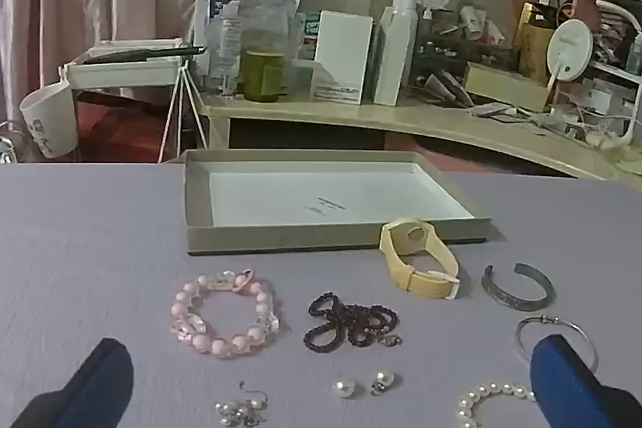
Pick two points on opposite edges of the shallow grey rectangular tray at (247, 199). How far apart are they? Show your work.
Actual span ~ 30.9 cm
Opposite edges: (185, 203), (460, 192)
Span in pixels = sqrt((460 - 185)**2 + (203 - 192)**2) = 275 px
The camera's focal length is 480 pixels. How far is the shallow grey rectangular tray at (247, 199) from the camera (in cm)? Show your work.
Depth = focal length * actual span / span in pixels = 480 * 30.9 / 275 = 53.9 cm
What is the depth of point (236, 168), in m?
0.563
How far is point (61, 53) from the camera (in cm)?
100.2
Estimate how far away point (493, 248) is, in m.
0.473
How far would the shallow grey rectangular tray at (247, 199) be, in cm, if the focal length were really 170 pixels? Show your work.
Depth = focal length * actual span / span in pixels = 170 * 30.9 / 275 = 19.1 cm
